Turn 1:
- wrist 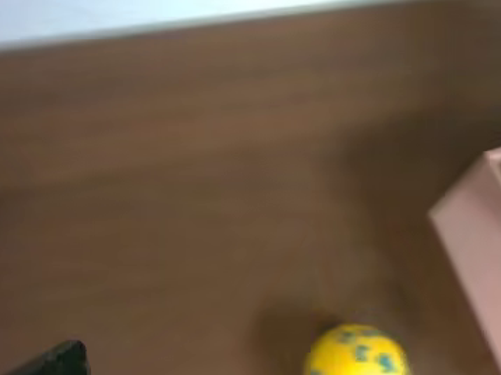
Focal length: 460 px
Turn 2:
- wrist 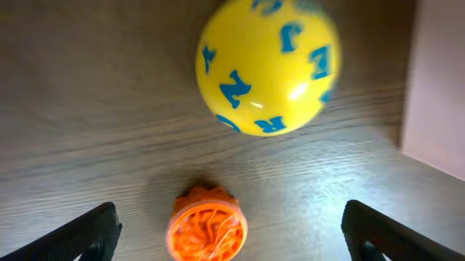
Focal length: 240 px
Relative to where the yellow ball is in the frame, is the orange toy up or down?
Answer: Down.
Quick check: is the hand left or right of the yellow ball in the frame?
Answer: Left.
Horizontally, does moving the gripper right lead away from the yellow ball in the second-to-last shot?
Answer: No.
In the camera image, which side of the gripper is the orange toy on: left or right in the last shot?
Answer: Left.
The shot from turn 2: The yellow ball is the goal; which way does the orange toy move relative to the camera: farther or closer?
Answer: Closer.
